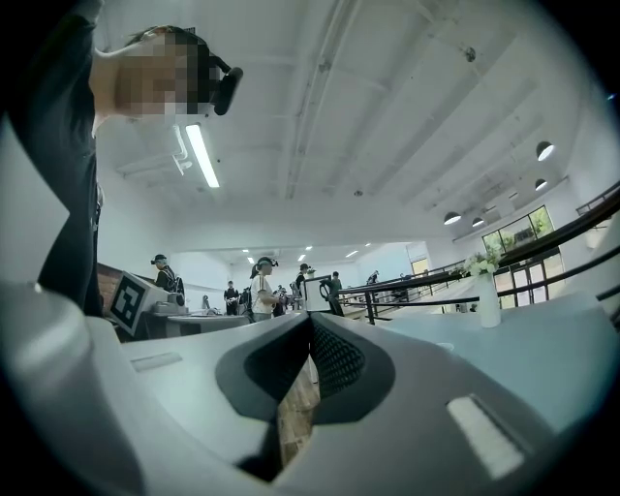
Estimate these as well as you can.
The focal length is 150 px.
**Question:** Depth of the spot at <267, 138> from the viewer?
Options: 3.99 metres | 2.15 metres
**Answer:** 2.15 metres

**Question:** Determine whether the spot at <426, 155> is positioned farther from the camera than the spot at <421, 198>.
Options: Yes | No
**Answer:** No

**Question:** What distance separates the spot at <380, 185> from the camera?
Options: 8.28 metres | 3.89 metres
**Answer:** 3.89 metres

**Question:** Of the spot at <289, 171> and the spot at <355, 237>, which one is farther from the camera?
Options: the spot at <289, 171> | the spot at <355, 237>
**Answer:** the spot at <355, 237>

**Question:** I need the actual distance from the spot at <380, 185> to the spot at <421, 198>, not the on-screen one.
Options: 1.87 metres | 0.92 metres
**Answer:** 1.87 metres

